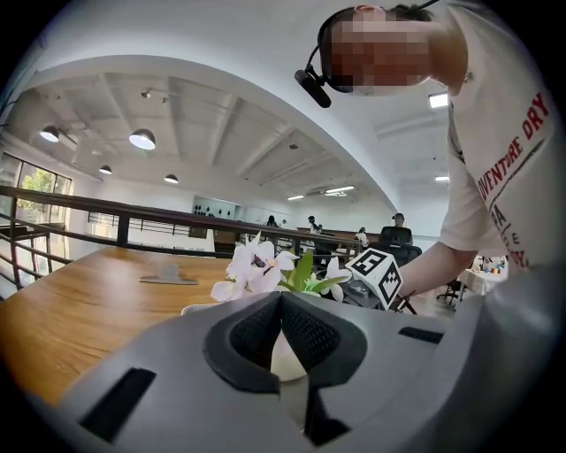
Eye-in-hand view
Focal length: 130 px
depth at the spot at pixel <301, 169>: 4.95 m.
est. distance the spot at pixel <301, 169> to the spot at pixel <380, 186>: 3.22 m.
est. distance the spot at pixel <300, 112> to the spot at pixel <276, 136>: 3.01 m.
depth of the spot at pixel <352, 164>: 1.82 m.
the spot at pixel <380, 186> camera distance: 2.37 m.
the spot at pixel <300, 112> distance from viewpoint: 1.08 m.
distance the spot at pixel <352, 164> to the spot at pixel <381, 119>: 1.76 m.
